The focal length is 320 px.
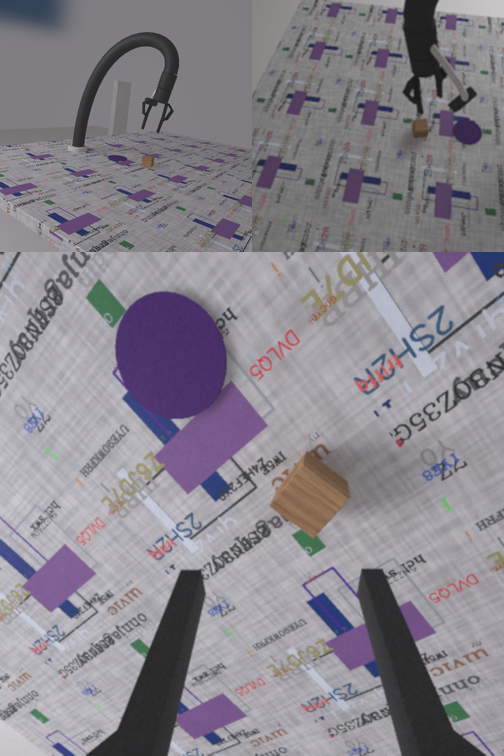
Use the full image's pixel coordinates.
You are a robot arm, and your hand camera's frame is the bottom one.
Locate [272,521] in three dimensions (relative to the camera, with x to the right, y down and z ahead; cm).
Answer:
(1.9, 1.5, 28.0)

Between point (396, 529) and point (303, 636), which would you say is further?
point (303, 636)

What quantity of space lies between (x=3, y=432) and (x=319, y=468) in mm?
288

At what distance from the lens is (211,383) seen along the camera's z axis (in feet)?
0.802

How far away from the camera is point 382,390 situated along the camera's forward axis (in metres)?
0.222

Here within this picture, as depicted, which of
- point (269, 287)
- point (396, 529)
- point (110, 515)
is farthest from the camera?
point (110, 515)

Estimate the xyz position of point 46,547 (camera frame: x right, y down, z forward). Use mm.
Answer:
(-213, 46, 351)

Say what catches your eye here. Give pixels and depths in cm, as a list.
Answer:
- cube (311, 495): 22.1 cm
- coaster (170, 355): 24.4 cm

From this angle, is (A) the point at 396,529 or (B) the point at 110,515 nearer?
(A) the point at 396,529

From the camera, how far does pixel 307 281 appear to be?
0.687 feet

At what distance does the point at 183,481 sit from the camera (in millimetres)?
285

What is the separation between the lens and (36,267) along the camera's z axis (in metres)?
0.247

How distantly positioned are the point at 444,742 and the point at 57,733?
0.596m

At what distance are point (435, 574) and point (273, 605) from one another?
15.0 centimetres

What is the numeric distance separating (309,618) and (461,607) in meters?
0.136

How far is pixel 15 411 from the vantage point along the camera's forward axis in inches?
11.68

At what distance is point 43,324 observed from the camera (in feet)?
0.858

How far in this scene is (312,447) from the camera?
0.249 m
